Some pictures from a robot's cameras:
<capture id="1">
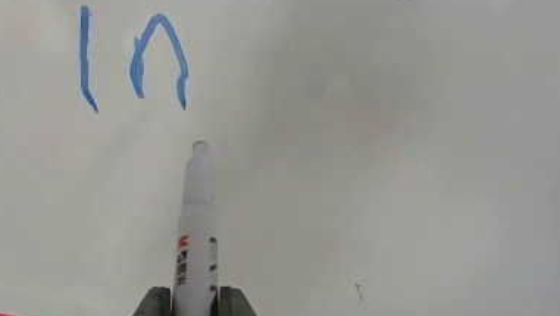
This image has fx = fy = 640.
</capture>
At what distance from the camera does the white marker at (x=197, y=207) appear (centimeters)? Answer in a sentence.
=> The white marker at (x=197, y=207) is at a depth of 15.2 centimetres.
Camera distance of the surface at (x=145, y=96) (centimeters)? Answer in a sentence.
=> From where the picture was taken, the surface at (x=145, y=96) is about 24.2 centimetres away.
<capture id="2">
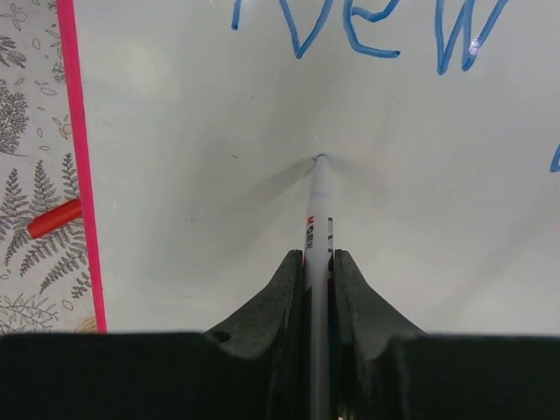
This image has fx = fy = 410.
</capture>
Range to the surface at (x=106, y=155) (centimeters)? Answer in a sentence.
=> The distance between the lens and the surface at (x=106, y=155) is 18.5 centimetres.
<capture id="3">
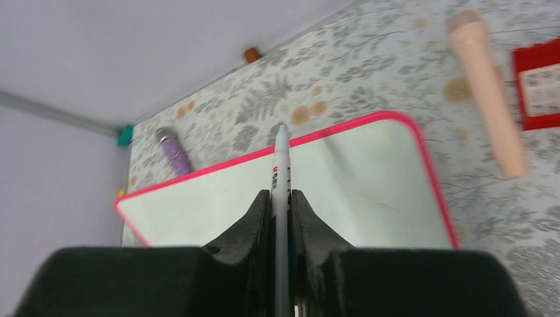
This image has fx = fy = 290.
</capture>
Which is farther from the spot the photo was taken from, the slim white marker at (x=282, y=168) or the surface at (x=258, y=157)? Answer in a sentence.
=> Between the slim white marker at (x=282, y=168) and the surface at (x=258, y=157), the greater distance from the camera belongs to the surface at (x=258, y=157).
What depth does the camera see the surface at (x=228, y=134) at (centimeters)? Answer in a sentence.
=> From the look of it, the surface at (x=228, y=134) is 65.0 centimetres from the camera.
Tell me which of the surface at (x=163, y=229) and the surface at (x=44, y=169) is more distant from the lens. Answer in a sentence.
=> Looking at the surface at (x=163, y=229) and the surface at (x=44, y=169), the one further back is the surface at (x=44, y=169).
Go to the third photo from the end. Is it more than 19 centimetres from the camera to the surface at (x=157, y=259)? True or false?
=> true
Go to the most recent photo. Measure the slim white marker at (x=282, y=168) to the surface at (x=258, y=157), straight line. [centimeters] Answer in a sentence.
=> The direct distance between the slim white marker at (x=282, y=168) and the surface at (x=258, y=157) works out to 12.8 centimetres.
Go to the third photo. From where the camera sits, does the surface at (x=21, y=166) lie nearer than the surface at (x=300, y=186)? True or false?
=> false
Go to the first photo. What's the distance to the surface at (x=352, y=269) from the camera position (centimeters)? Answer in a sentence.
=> Looking through the camera, the surface at (x=352, y=269) is about 28.0 centimetres away.
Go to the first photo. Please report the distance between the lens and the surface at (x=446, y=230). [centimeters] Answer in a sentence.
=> The z-distance from the camera to the surface at (x=446, y=230) is 26.7 centimetres.
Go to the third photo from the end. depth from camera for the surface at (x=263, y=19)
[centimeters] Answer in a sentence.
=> The z-distance from the camera to the surface at (x=263, y=19) is 22.6 centimetres.
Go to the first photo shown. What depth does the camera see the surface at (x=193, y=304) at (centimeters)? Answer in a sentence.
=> From the look of it, the surface at (x=193, y=304) is 11.9 centimetres from the camera.
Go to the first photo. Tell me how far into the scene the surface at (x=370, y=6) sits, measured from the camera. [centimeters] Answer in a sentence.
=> The estimated depth of the surface at (x=370, y=6) from the camera is 22.2 centimetres.
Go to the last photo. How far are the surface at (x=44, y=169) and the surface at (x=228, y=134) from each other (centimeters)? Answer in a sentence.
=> Between the surface at (x=44, y=169) and the surface at (x=228, y=134), the distance is 53.3 centimetres.
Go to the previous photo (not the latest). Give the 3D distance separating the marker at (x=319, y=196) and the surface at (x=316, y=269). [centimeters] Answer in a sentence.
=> The marker at (x=319, y=196) and the surface at (x=316, y=269) are 4.1 centimetres apart.
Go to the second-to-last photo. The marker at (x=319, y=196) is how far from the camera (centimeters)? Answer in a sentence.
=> The marker at (x=319, y=196) lies at roughly 15.3 centimetres from the camera.
